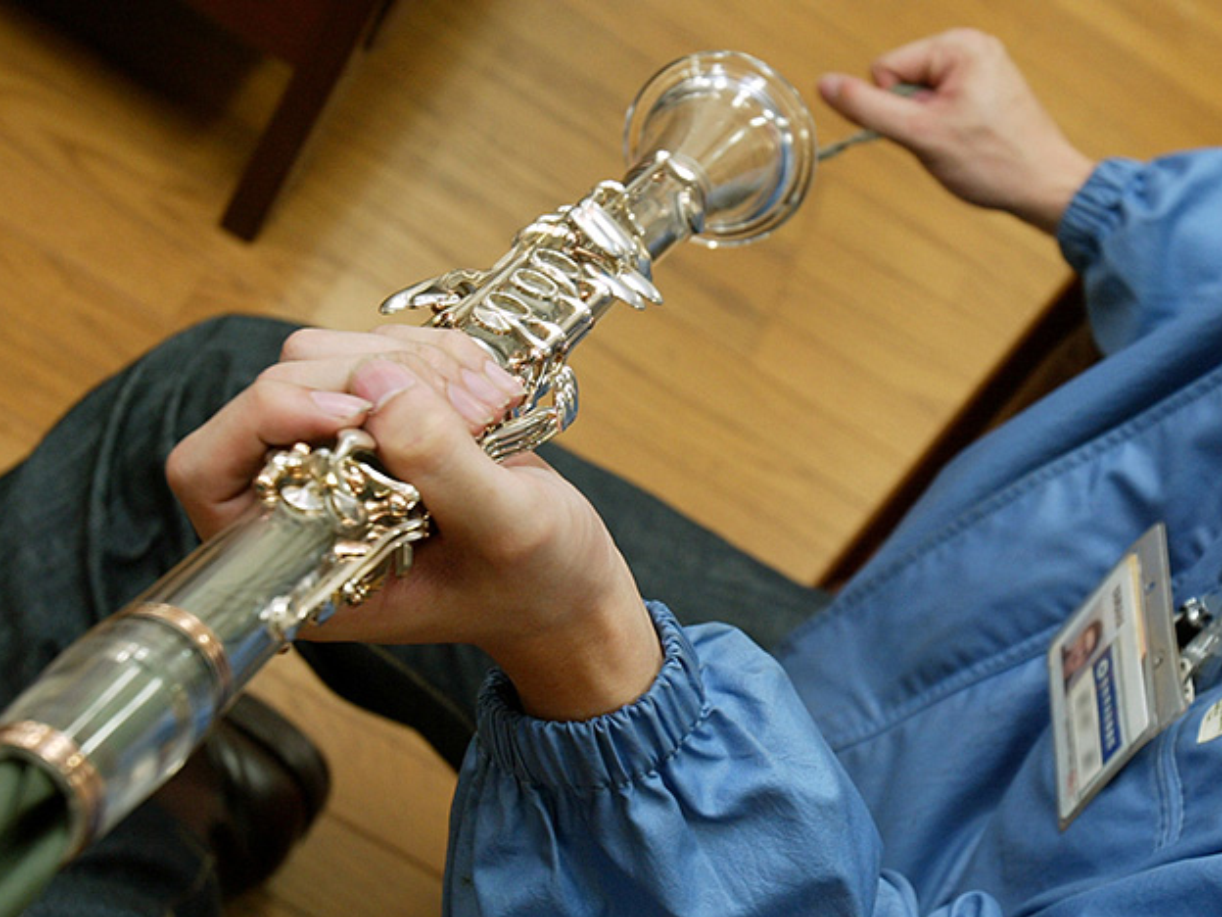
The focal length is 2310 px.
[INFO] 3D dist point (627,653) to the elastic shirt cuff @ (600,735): 0.03 metres
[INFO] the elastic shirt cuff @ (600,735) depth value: 0.73 metres
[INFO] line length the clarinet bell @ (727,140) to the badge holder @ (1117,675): 0.26 metres
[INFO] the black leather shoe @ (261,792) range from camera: 1.10 metres
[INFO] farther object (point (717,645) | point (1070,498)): point (1070,498)
